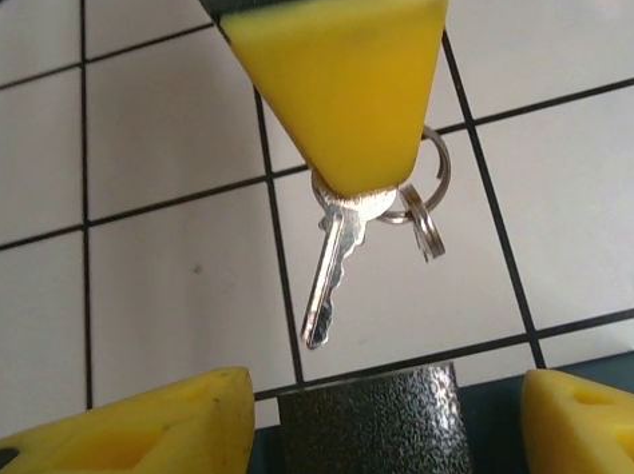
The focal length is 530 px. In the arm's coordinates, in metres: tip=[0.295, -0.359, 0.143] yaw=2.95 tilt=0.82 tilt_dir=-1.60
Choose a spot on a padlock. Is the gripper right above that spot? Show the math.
Padlock: at (372, 447)
Going straight down, the gripper lands at: (386, 395)
Gap right in the image ≈ -0.002 m
Gap up in the image ≈ -0.009 m
Image right, in the arm's axes = (cos(yaw), sin(yaw)) = (cos(2.95), sin(2.95)) = (-0.982, 0.190)
Image up, in the arm's axes = (-sin(yaw), cos(yaw)) = (-0.190, -0.982)
Move = gap right · image right + gap up · image up = -0.002 · (-0.982, 0.190) + (-0.009) · (-0.190, -0.982) = (0.004, 0.008) m
Target = tip + move = (0.295, -0.359) + (0.004, 0.008) = (0.299, -0.351) m
Length of the move = √(0.004² + 0.008²) = 0.009 m
Lined up (within 0.02 m)? 0.009 < 0.02, so yes
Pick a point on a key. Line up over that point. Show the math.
Key: at (325, 281)
Going straight down, the gripper lands at: (386, 395)
Gap right in the image ≈ -0.011 m
Gap up in the image ≈ 0.019 m
Image right, in the arm's axes = (cos(yaw), sin(yaw)) = (cos(2.95), sin(2.95)) = (-0.982, 0.190)
Image up, in the arm's axes = (-sin(yaw), cos(yaw)) = (-0.190, -0.982)
Move = gap right · image right + gap up · image up = -0.011 · (-0.982, 0.190) + 0.019 · (-0.190, -0.982) = (0.007, -0.021) m
Target = tip + move = (0.295, -0.359) + (0.007, -0.021) = (0.302, -0.380) m
Length of the move = √(0.007² + (-0.021)²) = 0.022 m
Lined up to begin with (within 0.02 m)? 0.022 ≥ 0.02, so no
